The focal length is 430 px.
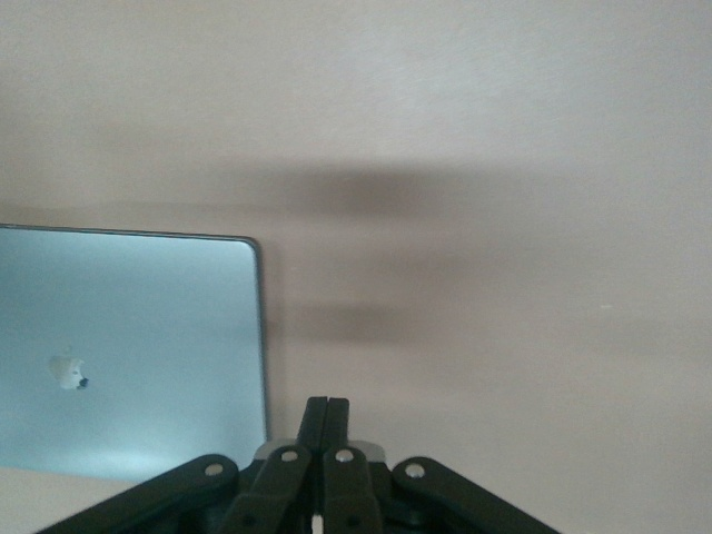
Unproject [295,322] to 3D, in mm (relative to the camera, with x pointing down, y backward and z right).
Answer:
(38, -305, -45)

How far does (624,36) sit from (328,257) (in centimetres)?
21.2

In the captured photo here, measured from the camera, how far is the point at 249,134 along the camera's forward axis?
270 mm

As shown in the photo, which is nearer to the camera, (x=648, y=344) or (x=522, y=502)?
(x=648, y=344)

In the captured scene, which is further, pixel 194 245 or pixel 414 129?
pixel 194 245

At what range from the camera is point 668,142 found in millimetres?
246

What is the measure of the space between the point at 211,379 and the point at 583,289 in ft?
0.872

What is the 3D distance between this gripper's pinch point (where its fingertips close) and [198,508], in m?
0.069

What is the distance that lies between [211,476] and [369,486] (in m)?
0.039

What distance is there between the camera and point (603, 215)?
262 mm

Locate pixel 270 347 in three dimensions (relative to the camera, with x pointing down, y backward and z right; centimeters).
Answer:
(5.8, -31.4, -6.4)

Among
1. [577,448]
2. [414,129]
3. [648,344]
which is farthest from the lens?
[577,448]

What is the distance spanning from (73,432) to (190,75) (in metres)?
0.295

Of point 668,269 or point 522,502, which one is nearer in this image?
point 668,269

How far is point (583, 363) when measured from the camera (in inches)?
11.48

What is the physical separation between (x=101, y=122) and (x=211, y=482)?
263 mm

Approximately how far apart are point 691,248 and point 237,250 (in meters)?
0.286

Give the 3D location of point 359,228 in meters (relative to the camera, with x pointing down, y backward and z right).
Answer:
(-0.026, -0.281, 0.001)

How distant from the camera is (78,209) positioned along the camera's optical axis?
298 mm

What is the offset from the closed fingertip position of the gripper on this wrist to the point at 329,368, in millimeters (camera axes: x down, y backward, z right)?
(13, -149, -10)

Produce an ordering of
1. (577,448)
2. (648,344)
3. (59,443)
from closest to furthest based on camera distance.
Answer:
1. (648,344)
2. (577,448)
3. (59,443)

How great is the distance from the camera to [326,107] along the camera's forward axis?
0.855 ft

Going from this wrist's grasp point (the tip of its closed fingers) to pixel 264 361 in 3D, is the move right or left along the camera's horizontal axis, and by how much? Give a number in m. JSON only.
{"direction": "left", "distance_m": 0.058}

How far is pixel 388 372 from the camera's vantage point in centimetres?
30.9

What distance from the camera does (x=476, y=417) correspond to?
313 mm

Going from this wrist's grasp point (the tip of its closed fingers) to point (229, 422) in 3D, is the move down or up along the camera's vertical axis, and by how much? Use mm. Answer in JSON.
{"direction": "down", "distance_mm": 57}

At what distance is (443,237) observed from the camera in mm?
276
